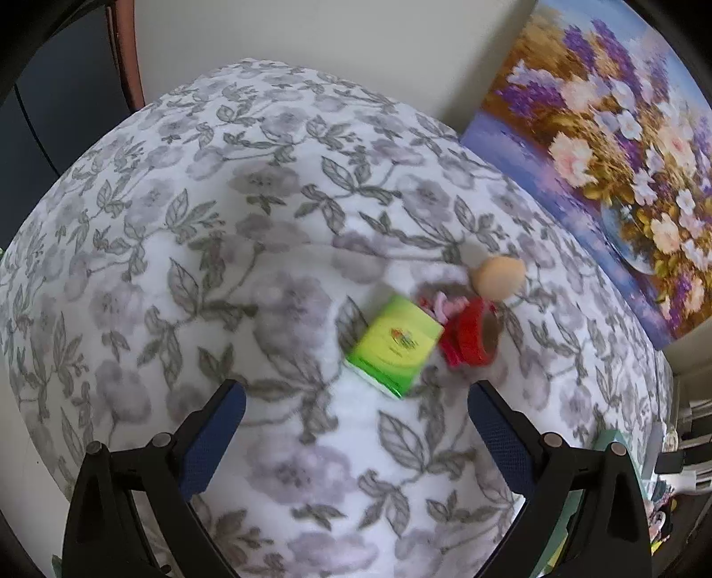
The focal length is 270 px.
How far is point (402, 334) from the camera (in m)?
0.190
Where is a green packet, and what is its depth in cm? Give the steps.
Pixel: (394, 350)
Endpoints: (369, 326), (422, 366)
Span in pixels = √((422 − 369)² + (366 − 326)²) = 66 px
True span ≈ 4.7 cm
Depth = focal length × true span / span in pixels = 270 × 4.7 / 66 = 19.2 cm
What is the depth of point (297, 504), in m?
0.154
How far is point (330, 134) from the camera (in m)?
0.292
